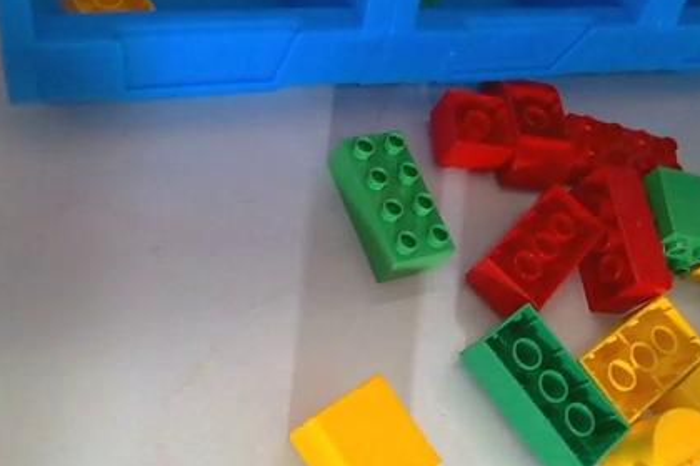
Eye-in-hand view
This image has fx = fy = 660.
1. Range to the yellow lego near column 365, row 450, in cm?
Depth: 22.0 centimeters.
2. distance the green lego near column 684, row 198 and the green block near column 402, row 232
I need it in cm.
Somewhere around 15.0 centimeters.
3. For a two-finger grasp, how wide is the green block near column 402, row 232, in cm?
My estimate is 3.5 centimeters.
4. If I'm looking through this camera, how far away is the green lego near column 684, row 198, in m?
That's 0.310 meters.
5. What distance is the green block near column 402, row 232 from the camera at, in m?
The green block near column 402, row 232 sits about 0.272 meters away.
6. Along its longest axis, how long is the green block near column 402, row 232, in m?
It comes to about 0.065 meters.
